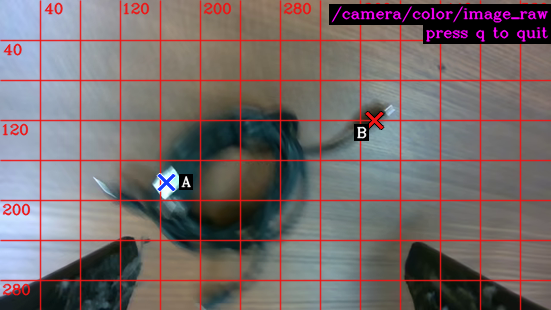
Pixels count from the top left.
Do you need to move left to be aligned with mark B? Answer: No
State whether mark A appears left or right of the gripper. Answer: left
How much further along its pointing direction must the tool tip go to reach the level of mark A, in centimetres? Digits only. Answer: 7.6
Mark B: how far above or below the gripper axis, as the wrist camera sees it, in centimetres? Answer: up 0.7
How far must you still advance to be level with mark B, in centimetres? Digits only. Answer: 12.3
